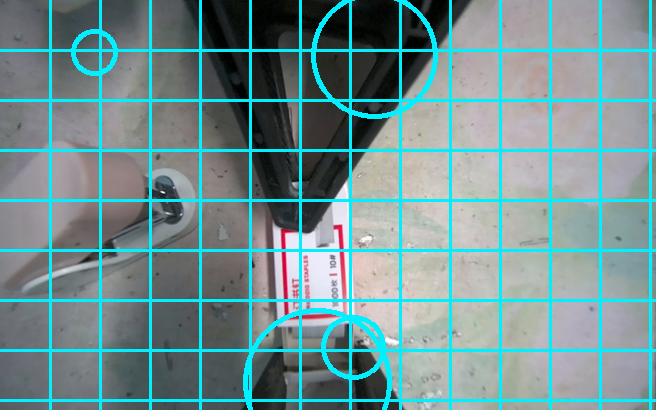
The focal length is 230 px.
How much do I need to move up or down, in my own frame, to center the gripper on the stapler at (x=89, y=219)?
Up: 6.1 cm.
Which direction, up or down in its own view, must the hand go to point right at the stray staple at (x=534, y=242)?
Up.
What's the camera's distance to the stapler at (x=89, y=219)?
Approx. 6.2 cm.
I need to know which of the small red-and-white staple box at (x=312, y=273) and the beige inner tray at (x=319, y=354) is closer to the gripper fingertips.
The beige inner tray.
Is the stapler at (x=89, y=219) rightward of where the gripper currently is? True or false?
False.
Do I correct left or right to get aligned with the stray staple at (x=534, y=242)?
Right.
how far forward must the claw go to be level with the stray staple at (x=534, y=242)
Approx. 2.1 cm.
